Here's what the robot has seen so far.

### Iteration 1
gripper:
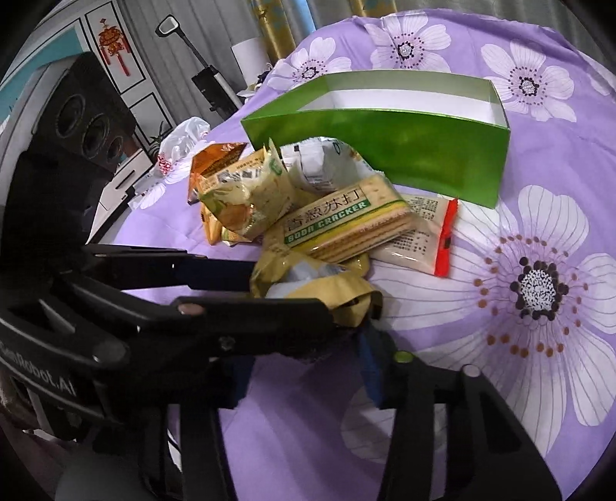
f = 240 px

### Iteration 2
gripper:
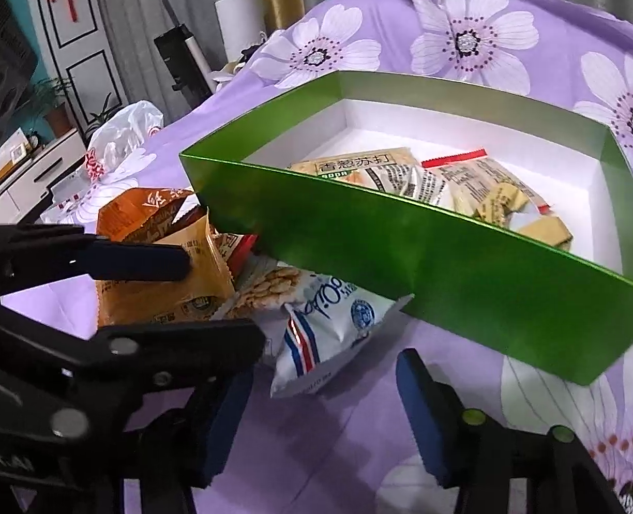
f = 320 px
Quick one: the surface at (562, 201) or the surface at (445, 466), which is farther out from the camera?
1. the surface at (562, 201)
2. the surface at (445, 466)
1
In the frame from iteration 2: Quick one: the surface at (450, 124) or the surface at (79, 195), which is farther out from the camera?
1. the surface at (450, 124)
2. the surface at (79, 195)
2
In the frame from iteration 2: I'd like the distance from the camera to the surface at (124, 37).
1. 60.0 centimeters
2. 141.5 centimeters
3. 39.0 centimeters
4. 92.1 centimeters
2
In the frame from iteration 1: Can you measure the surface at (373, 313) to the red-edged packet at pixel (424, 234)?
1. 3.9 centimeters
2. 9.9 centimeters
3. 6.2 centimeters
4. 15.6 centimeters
3
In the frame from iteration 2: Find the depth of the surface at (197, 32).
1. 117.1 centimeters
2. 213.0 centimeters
1
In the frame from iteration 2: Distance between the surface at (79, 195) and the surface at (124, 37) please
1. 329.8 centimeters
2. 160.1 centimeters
2
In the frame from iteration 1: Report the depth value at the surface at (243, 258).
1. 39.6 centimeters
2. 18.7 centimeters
2
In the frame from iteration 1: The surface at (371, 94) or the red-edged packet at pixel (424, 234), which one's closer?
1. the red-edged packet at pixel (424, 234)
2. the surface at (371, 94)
1
